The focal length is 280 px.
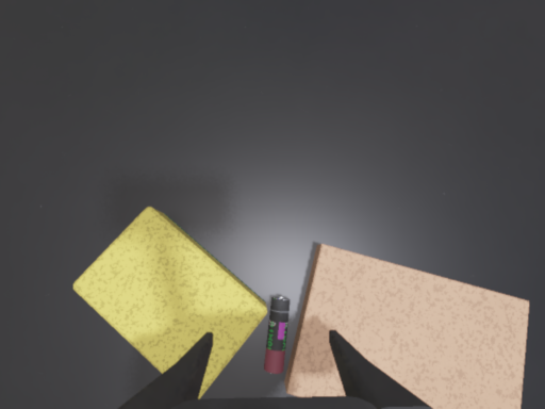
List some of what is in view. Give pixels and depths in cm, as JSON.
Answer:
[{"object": "battery", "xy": [277, 334], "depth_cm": 20.3}, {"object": "sponge", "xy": [170, 294], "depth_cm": 18.8}, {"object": "box", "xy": [410, 332], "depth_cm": 20.1}]

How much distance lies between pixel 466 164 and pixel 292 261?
0.18 metres

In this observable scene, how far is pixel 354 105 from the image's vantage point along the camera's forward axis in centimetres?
25.7

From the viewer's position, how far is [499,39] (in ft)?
0.91

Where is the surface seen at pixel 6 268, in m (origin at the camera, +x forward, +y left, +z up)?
(0.218, 0.204, -0.049)

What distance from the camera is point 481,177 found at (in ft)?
0.81

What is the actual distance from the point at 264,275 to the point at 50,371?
16.8cm

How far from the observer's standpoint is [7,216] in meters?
0.23

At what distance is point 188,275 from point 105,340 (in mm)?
88

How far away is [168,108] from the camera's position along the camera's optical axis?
0.25m

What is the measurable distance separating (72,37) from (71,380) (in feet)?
0.94

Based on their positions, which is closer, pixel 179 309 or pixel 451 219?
pixel 179 309

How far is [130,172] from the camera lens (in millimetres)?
237

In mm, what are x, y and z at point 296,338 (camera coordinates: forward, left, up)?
(209, -18, -98)

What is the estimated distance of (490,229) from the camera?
0.784 feet

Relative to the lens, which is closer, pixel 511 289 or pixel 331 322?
pixel 331 322

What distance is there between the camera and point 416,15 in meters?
0.28

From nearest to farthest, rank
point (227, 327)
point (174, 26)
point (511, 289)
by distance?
point (227, 327)
point (511, 289)
point (174, 26)
